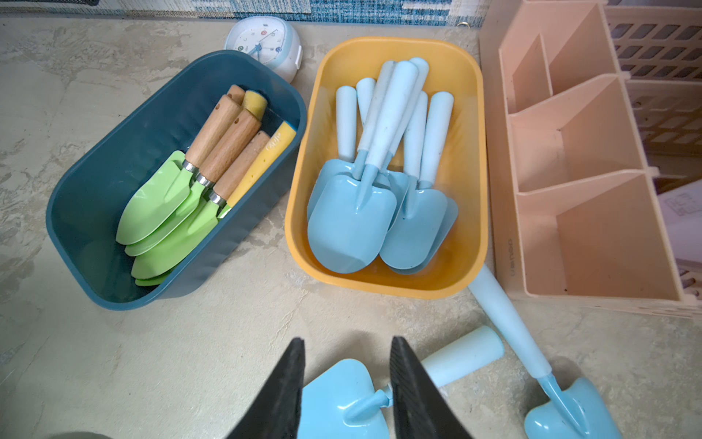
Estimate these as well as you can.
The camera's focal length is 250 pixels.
Using the gripper's own axes, the move from the fingertips to the small clock is 11.4 centimetres to the left, 14.2 centimetres up and 33.4 centimetres forward.
In its own frame, the gripper should go toward the yellow bin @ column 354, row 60 by 0.6 centimetres to the right and 11.2 centimetres up.
Straight-line range from the fingertips to the blue shovel @ column 342, row 401: 14.7 centimetres.
Projected onto the approach axis, the distance from the fingertips to the yellow bin comes to 26.5 centimetres.
